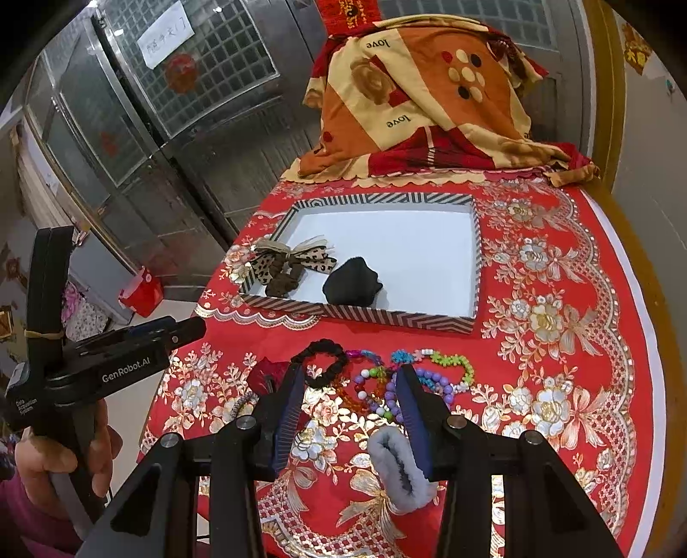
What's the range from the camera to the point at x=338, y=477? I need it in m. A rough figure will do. 0.23
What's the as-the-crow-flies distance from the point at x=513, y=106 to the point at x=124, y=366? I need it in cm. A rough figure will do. 81
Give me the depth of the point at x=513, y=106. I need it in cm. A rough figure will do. 42
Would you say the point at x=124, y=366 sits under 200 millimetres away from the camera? Yes.
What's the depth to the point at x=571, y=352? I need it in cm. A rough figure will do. 22
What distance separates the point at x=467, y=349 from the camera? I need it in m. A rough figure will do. 0.27
